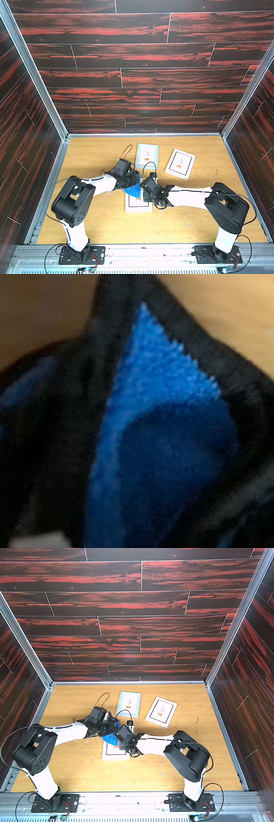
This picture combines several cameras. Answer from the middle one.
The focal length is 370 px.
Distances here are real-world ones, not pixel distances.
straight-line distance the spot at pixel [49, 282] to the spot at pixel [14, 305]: 0.4 inches.
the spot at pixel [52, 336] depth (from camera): 3.9 inches.
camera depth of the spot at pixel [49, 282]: 3.8 inches.
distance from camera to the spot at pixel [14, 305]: 3.7 inches.
